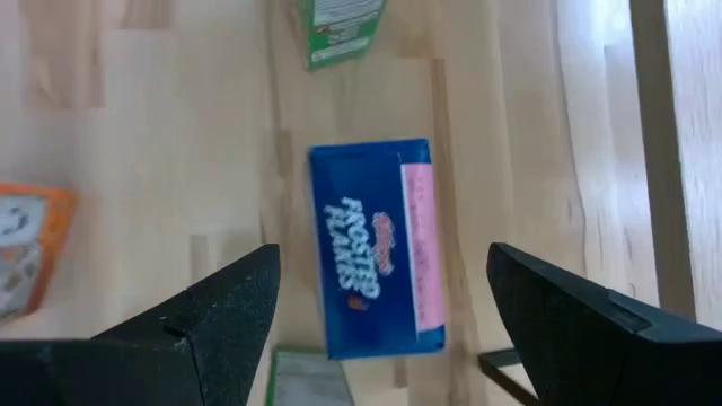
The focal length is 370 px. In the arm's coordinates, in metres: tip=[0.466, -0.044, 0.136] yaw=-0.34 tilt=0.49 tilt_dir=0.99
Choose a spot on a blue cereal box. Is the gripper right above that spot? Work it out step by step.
Blue cereal box: pixel (378, 248)
Spot straight below the gripper: (389, 262)
Gap right in the picture ≈ -0.004 m
Gap up in the picture ≈ 0.004 m
Picture right, in the arm's axes = (cos(yaw), sin(yaw)) = (cos(-0.34), sin(-0.34)) = (0.943, -0.333)
Picture up, in the arm's axes = (-sin(yaw), cos(yaw)) = (0.333, 0.943)
Move = gap right · picture right + gap up · picture up = -0.004 · (0.943, -0.333) + 0.004 · (0.333, 0.943) = (-0.002, 0.005) m
New position = tip + move = (0.466, -0.044) + (-0.002, 0.005) = (0.464, -0.039) m
Distance to move = √((-0.002)² + 0.005²) = 0.005 m
Lined up (within 0.02 m)? 0.005 < 0.02, so yes
